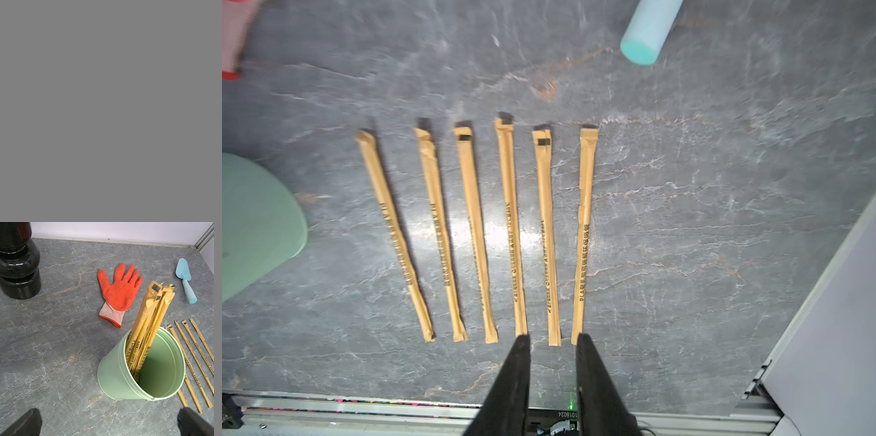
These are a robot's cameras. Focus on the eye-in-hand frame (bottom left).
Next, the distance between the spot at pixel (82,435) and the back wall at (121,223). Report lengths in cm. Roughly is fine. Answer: Somewhere around 61 centimeters.
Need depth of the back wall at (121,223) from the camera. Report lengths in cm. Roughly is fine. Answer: Maybe 52 centimeters.
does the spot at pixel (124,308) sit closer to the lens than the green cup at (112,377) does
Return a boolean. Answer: False
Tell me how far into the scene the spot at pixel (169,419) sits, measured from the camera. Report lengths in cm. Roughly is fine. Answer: Roughly 33 centimeters.
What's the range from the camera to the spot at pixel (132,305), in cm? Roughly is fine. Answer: The camera is 44 centimeters from the spot at pixel (132,305).
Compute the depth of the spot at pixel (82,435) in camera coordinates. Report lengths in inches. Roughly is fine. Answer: It's 11 inches away.
